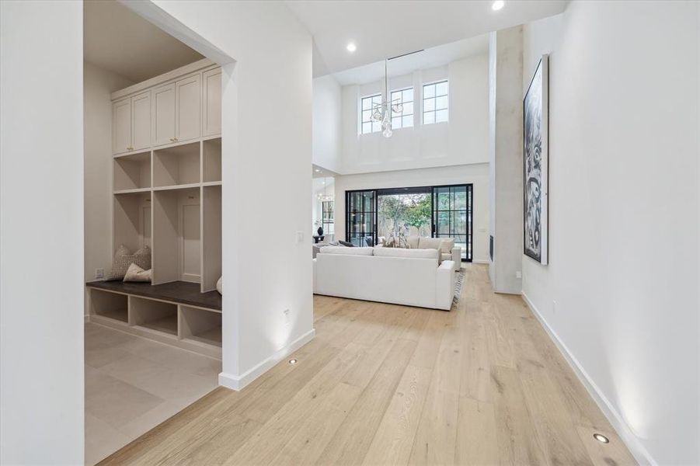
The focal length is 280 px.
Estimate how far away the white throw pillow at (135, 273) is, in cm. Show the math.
Endpoints: (124, 275), (152, 276)
Real size: about 31.0 cm
Size in the image = sqrt((152 - 124)^2 + (276 - 275)^2) = 28 px
Distance = focal length * real size / size in the image = 280 * 31.0 / 28 = 310.0 cm
